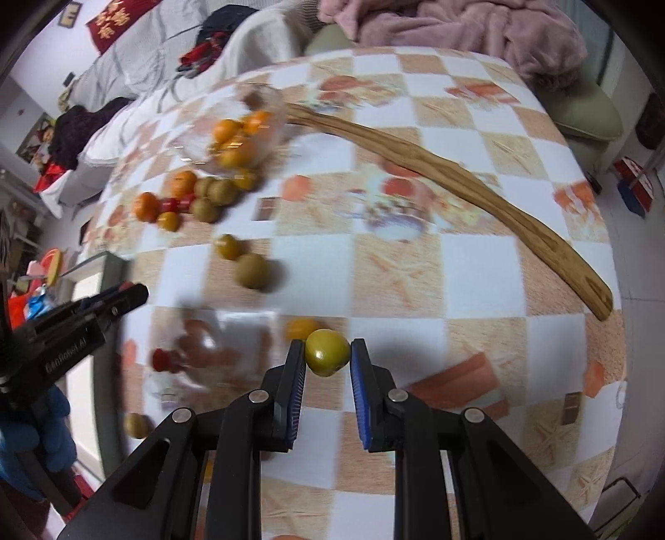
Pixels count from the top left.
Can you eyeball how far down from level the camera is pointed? Around 66°.
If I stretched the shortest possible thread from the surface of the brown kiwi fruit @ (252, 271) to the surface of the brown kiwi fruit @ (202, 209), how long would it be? Around 72 mm.
